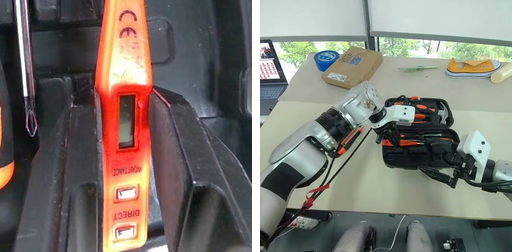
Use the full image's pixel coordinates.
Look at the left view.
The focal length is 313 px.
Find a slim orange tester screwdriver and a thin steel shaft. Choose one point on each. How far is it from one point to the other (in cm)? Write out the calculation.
Slim orange tester screwdriver: pixel (123, 48), depth: about 9.2 cm
Thin steel shaft: pixel (22, 33), depth: about 10.9 cm
Offset across the image: about 3.5 cm
Depth offset = 10.9 - 9.2 = 1.7 cm
Total distance = sqrt(offset across the image^2 + depth offset^2) = sqrt(3.5^2 + 1.7^2) = 3.9 cm
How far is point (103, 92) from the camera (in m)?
0.09
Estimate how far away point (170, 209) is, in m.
0.07
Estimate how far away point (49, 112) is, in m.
0.12
